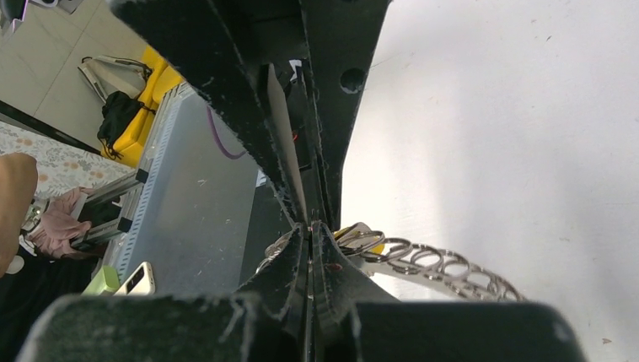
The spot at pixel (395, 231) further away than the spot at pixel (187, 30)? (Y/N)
Y
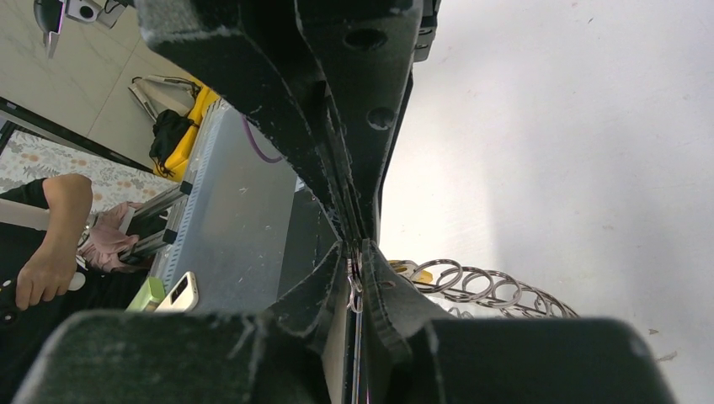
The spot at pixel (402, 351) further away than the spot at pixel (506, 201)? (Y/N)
N
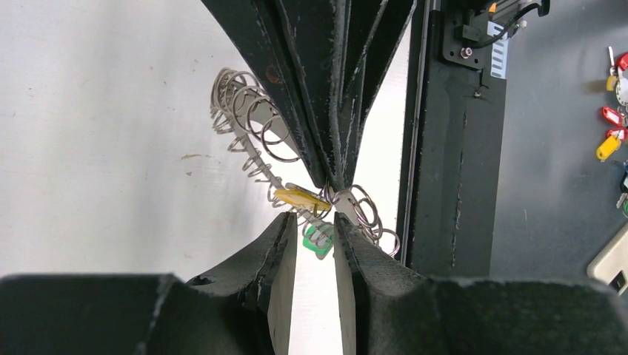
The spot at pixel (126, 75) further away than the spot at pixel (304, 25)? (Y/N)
Y
